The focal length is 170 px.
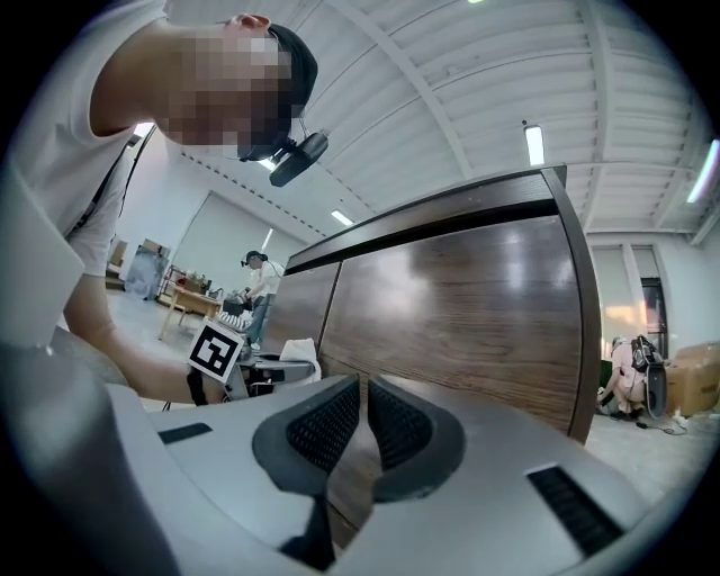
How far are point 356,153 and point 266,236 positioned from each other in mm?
2960

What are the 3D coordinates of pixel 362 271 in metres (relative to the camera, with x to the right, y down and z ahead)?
(-0.005, -0.033, 0.304)

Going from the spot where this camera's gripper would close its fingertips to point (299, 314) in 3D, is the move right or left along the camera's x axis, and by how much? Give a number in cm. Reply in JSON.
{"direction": "left", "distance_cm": 16.3}

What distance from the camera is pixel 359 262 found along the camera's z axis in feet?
1.05

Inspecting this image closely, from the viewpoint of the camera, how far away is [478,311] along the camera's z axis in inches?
6.06

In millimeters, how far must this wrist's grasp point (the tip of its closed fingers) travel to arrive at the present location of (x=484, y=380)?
123

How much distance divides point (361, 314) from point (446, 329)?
0.14 meters

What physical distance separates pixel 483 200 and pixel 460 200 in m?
0.03

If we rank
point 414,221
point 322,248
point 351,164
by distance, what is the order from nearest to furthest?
point 414,221 → point 322,248 → point 351,164

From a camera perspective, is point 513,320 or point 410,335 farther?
point 410,335

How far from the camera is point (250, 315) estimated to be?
10.052 ft

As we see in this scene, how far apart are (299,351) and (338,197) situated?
10.209ft

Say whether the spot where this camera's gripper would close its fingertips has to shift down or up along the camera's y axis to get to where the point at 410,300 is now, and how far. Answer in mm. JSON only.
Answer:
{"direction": "up", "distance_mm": 38}

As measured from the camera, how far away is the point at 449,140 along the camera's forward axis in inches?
57.68

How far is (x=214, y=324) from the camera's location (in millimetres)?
178

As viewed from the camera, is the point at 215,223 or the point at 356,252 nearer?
the point at 356,252

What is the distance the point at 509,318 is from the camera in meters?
0.13

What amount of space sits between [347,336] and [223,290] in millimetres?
3993

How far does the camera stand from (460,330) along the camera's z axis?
0.16 metres

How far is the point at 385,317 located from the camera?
0.24 m

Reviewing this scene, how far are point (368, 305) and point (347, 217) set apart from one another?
3.15m

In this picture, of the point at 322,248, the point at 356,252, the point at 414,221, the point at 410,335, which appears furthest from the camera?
the point at 322,248

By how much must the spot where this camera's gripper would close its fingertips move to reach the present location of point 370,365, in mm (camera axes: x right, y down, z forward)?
(14, 52, 118)

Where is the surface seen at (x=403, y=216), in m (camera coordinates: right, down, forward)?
(0.064, -0.124, 0.271)

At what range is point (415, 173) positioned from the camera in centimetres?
221.0

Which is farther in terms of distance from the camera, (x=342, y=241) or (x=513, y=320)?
(x=342, y=241)

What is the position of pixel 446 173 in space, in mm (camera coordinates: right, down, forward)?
(1173, -1692, 2060)
